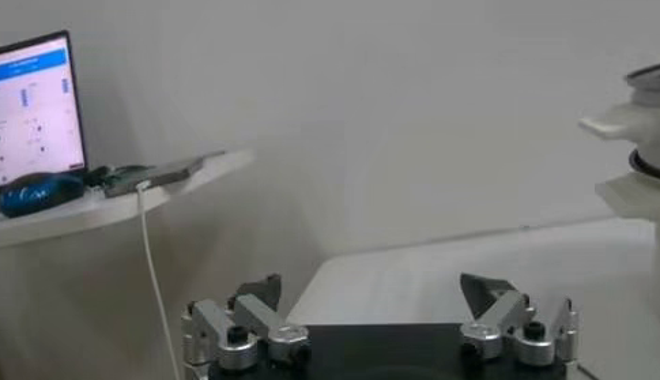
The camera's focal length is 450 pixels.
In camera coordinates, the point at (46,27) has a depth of 82.0 centimeters.
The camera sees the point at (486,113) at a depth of 65.6 centimeters.
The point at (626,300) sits 43.3 centimeters from the camera.
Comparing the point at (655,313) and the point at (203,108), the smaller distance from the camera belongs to the point at (655,313).
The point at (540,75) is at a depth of 62.3 centimeters.
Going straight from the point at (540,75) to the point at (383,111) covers 23.5 centimeters.
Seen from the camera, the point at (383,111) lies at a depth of 69.6 centimeters.
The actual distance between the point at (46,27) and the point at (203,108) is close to 33.8 centimeters.
